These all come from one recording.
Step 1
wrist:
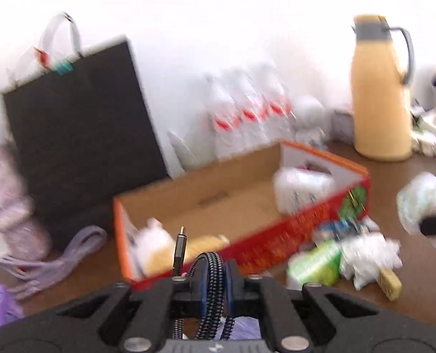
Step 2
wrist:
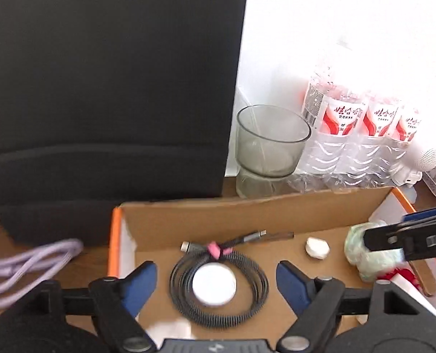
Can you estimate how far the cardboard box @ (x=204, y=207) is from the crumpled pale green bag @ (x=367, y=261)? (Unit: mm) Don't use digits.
One hundred eighty millimetres.
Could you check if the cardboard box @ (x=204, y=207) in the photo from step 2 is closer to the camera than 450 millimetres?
Yes.
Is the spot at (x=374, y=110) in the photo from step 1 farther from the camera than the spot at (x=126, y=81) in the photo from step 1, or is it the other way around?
The spot at (x=374, y=110) in the photo from step 1.
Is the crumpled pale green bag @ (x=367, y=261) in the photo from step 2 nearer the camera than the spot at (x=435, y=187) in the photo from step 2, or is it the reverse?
The crumpled pale green bag @ (x=367, y=261) in the photo from step 2.
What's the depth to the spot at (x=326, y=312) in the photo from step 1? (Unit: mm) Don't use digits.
Sixty-eight millimetres.
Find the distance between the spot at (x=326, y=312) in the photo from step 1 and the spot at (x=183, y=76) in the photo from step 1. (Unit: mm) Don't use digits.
Five hundred thirty-six millimetres.
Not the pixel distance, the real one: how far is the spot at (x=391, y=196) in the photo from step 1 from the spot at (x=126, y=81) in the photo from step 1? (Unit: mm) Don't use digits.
Four hundred sixty-six millimetres.
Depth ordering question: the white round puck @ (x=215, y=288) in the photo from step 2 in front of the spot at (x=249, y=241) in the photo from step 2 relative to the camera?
Yes.
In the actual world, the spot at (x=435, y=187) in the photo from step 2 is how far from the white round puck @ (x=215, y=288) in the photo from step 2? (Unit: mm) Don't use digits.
Four hundred seventy-three millimetres.
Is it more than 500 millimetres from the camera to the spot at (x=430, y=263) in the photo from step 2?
No.
